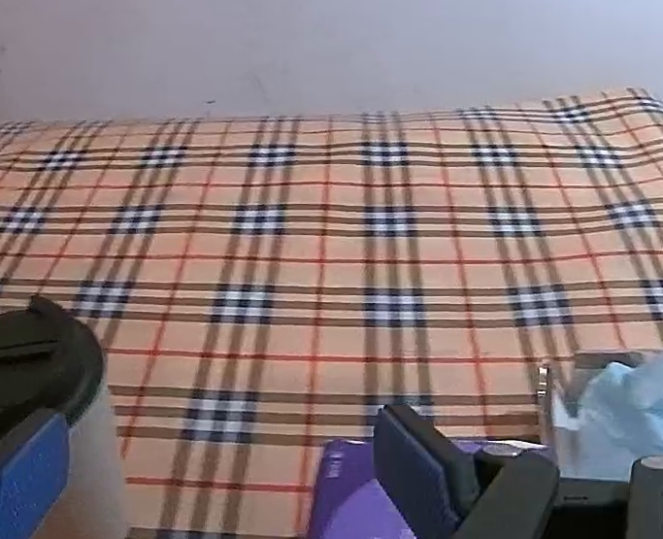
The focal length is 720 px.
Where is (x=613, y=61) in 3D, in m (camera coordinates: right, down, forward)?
(0.440, -0.309, 1.019)

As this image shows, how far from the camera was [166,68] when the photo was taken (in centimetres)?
107.5

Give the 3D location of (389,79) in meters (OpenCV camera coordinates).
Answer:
(0.092, -0.284, 1.064)

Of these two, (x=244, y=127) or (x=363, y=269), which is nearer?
(x=363, y=269)

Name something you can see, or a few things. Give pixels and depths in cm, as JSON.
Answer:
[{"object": "crumpled blue cloth", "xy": [645, 402], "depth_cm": 29.2}, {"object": "purple packet", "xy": [362, 526], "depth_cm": 24.7}]

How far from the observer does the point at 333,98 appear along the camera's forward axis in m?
1.09

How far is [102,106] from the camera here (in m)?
1.12

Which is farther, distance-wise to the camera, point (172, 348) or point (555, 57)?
point (555, 57)

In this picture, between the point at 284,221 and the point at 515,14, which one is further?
the point at 515,14

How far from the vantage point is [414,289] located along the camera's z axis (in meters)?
0.47

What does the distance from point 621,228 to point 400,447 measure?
44.7 centimetres

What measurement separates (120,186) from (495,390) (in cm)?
34.7

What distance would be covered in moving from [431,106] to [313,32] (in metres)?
0.21

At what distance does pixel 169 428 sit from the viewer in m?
0.38

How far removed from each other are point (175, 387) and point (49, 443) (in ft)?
0.96

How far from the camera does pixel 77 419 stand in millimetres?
246

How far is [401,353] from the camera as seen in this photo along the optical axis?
1.386ft

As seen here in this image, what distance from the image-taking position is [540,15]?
989 mm
